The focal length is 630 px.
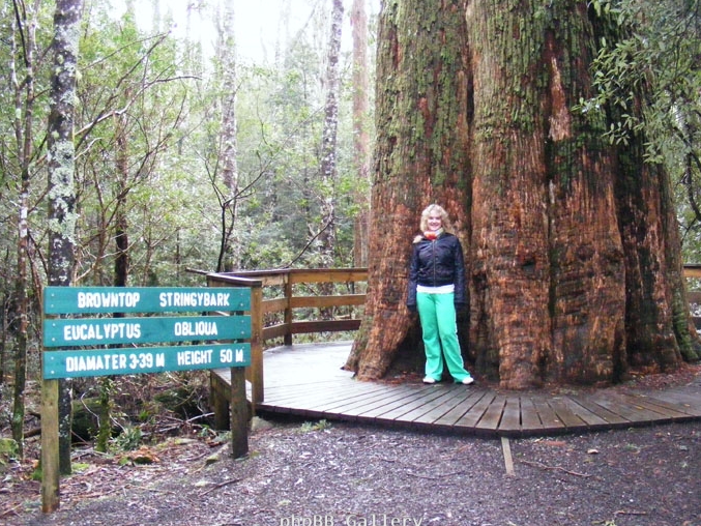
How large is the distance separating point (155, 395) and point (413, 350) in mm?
3747

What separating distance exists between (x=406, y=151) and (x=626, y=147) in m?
2.10

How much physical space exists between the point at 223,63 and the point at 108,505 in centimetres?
994

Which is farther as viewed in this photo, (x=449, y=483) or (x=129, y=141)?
(x=129, y=141)

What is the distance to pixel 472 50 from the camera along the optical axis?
6.04 m

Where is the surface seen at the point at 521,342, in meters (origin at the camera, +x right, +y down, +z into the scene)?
(1.46, 0.68, 5.40)

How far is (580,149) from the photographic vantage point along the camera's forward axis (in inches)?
220

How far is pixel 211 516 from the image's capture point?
3.54 m

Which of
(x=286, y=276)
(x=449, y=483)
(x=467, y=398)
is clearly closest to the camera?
(x=449, y=483)

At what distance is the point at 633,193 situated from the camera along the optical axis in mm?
6025

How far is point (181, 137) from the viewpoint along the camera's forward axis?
33.5ft

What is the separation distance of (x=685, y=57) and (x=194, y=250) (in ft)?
33.7

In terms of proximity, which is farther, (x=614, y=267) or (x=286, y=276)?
(x=286, y=276)

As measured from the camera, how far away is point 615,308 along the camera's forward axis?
214 inches

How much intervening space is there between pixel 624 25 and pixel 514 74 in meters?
1.35

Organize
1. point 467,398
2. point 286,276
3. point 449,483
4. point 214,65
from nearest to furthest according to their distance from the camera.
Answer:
point 449,483 → point 467,398 → point 286,276 → point 214,65

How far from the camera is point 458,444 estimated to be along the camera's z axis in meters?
4.30

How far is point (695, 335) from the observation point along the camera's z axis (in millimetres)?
6613

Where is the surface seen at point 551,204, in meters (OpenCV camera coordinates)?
(1.78, -0.52, 5.60)

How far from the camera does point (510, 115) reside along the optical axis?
565 cm

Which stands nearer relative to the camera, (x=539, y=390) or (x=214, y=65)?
(x=539, y=390)

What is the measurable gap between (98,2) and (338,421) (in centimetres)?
827

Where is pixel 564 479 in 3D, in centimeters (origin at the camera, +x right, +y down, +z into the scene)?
(125, 127, 367)
